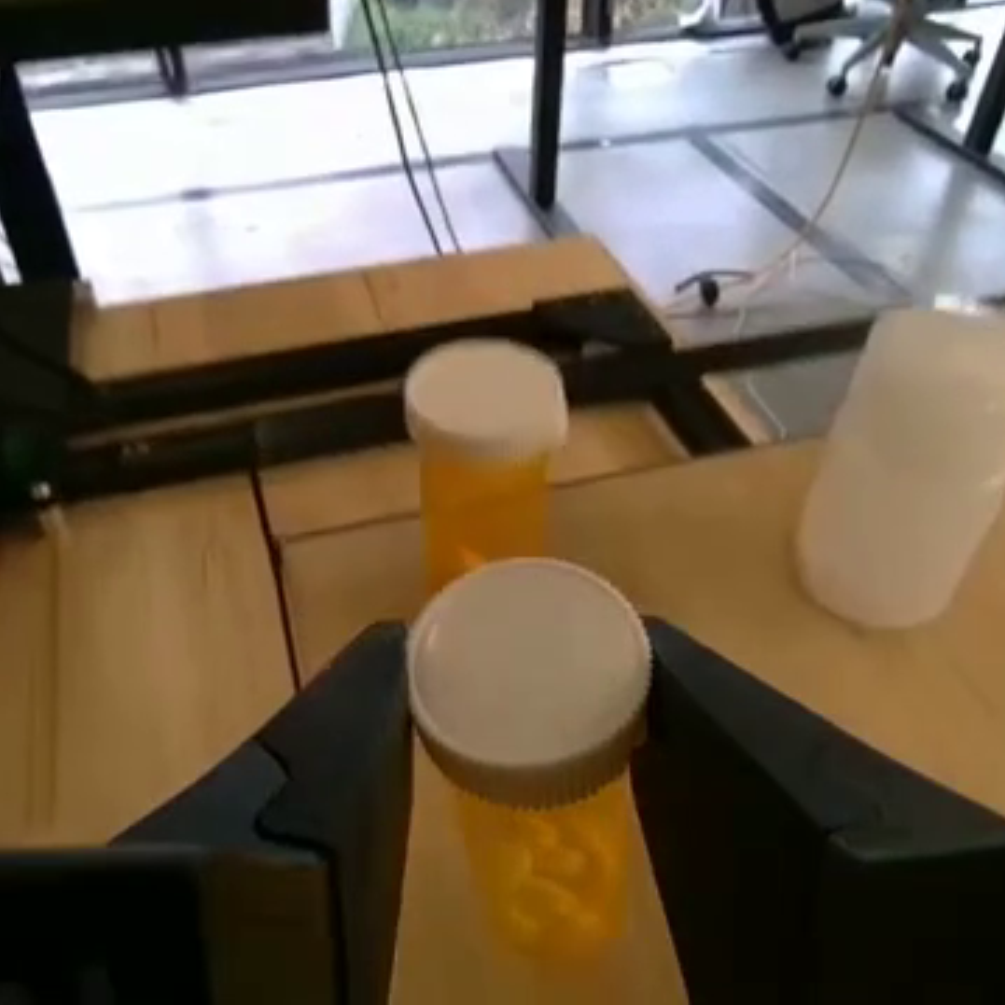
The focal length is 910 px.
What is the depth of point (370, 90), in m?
3.199
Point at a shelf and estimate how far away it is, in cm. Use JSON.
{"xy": [729, 572], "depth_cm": 20.0}
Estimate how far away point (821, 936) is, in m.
0.060
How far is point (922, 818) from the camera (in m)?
0.061
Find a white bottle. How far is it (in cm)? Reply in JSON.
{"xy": [916, 460], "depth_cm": 16.5}
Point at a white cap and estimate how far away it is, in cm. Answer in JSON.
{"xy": [524, 732], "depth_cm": 8.7}
